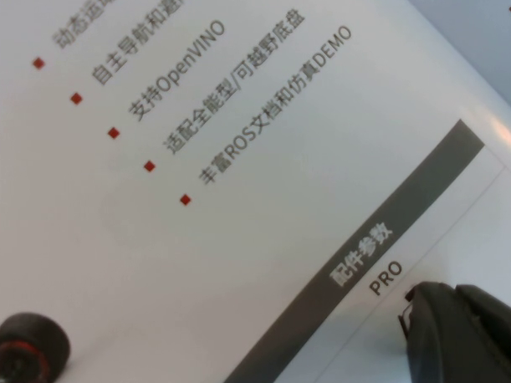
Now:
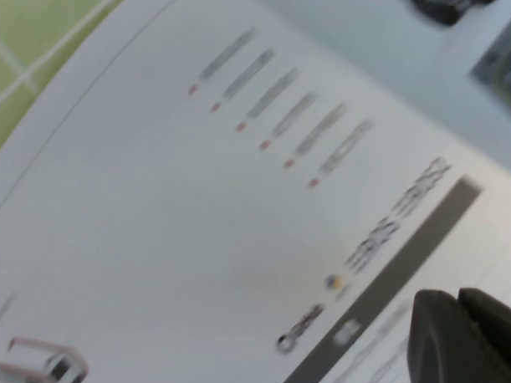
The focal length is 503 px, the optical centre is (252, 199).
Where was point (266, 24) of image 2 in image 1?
out of view
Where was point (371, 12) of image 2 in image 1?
out of view
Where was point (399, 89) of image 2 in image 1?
out of view
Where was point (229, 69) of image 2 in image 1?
out of view
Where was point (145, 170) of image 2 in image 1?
out of view
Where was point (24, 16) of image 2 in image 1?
out of view
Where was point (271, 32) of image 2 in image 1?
out of view
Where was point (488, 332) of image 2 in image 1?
on the gripper
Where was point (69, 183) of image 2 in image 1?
out of view
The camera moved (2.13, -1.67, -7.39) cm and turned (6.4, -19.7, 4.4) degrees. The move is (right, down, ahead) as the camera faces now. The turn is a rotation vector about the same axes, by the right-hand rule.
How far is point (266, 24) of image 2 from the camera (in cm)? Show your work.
Same point in image 1: out of view, so can't triangulate
Depth by eye: about 21.0 cm
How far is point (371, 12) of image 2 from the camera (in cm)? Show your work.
Same point in image 1: out of view, so can't triangulate
Depth by eye: about 19.7 cm
